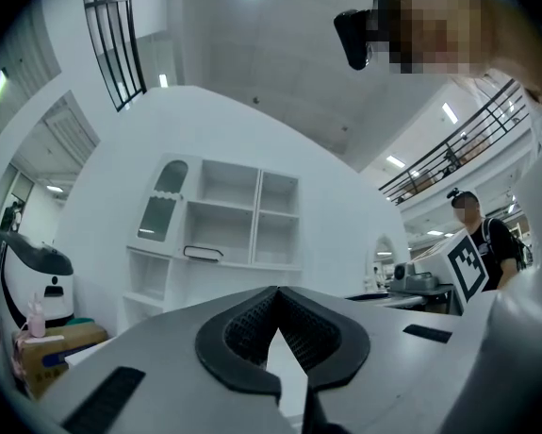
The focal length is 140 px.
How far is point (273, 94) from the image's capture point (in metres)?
3.15

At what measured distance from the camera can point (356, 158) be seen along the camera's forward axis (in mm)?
4118

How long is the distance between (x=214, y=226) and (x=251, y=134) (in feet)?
3.53

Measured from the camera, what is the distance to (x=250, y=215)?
0.90 meters

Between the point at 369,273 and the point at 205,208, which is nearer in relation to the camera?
the point at 205,208

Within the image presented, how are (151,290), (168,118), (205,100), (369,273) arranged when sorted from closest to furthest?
1. (151,290)
2. (369,273)
3. (168,118)
4. (205,100)

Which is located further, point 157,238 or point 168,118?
point 168,118

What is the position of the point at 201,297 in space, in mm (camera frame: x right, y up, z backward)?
(-455, -524, -807)

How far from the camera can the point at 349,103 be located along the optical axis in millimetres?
3057

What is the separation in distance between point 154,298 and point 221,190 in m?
0.86

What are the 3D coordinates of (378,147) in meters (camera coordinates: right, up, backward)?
(3.152, 2.051, -3.351)

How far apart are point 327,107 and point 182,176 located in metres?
4.37

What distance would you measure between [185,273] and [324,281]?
3.296 feet

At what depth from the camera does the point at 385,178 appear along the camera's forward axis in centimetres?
434.2

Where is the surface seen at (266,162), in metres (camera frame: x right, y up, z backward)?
(-0.046, 0.515, -1.303)

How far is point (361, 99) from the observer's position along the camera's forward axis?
9.363 feet

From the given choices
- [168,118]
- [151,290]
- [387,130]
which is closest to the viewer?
[151,290]

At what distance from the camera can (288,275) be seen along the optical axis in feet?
3.27

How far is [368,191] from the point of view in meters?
1.56

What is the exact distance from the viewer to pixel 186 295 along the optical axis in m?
0.78

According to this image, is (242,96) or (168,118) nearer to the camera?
(168,118)

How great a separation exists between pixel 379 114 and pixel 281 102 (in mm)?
2792

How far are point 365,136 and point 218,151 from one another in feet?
14.93
